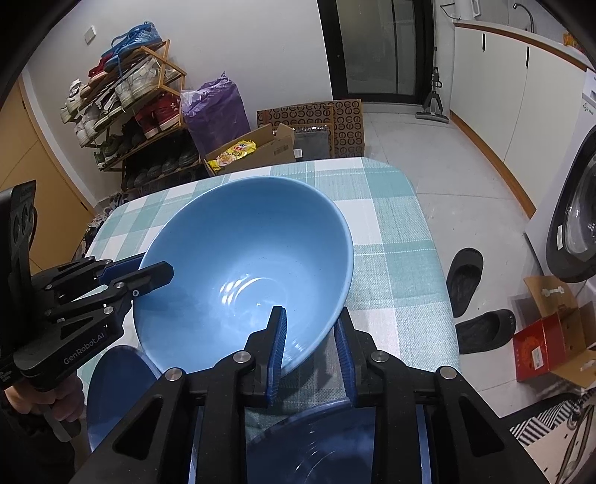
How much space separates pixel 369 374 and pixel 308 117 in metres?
1.077

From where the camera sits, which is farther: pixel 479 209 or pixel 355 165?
pixel 479 209

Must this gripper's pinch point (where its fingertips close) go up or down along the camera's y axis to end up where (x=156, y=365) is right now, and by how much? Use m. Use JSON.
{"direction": "down", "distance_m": 0.031}

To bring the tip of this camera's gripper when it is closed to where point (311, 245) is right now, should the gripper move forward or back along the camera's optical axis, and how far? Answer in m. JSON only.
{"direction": "forward", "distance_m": 0.060}

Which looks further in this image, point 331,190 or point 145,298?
point 331,190

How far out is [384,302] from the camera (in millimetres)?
210

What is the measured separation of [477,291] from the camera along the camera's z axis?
2.025ft

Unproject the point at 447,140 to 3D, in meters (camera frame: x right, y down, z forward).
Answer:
(0.903, -0.765, 1.147)

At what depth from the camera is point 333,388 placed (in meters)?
0.172

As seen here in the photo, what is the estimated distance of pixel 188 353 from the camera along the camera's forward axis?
14.0 cm

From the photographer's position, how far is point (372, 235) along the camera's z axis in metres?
0.256

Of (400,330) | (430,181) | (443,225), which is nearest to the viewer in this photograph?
(400,330)

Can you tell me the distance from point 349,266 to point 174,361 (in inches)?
5.14

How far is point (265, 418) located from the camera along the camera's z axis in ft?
0.533

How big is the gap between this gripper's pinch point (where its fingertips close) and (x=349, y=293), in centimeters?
10.0

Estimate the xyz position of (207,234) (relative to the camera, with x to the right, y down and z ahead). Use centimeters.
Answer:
(-9.7, -2.2, 20.1)

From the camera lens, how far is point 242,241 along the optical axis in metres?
0.215

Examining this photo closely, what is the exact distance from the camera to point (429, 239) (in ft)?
0.784

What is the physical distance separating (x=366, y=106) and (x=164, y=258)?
70.44 inches

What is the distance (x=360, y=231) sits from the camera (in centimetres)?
26.2

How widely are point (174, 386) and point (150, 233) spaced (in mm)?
375

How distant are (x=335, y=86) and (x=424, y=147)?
79.2cm

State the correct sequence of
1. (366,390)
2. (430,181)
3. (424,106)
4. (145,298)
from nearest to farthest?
1. (366,390)
2. (145,298)
3. (430,181)
4. (424,106)

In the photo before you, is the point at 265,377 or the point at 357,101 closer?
the point at 265,377

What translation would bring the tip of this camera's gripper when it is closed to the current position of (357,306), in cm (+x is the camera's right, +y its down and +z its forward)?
(4.5, 1.0, 8.3)

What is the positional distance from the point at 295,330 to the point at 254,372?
102 mm

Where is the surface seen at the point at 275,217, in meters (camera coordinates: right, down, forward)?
(-0.030, -0.036, 0.203)
